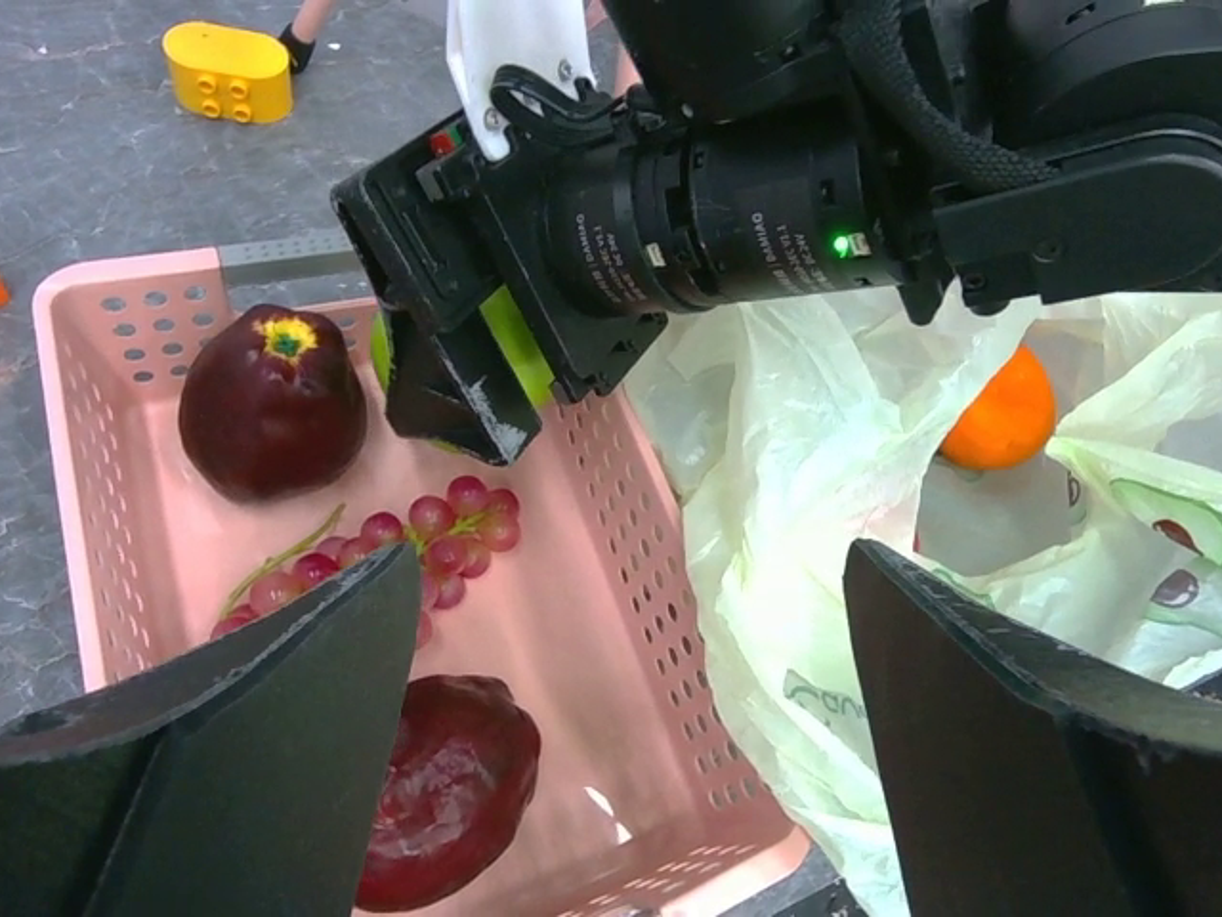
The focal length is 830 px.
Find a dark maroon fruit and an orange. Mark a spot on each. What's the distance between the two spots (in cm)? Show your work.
Dark maroon fruit: at (273, 396), depth ≈ 32.2 cm
Orange: at (1003, 428), depth ≈ 46.3 cm
Offset across the image ≈ 34.6 cm
Depth offset = 46.3 − 32.2 = 14.1 cm
Distance = √(offset across the image² + depth offset²) = √(34.6² + 14.1²) = 37.4 cm
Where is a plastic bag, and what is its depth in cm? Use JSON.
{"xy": [1217, 491], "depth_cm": 33.9}
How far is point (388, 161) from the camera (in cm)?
22.7
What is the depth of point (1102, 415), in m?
0.380
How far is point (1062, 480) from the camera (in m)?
0.514
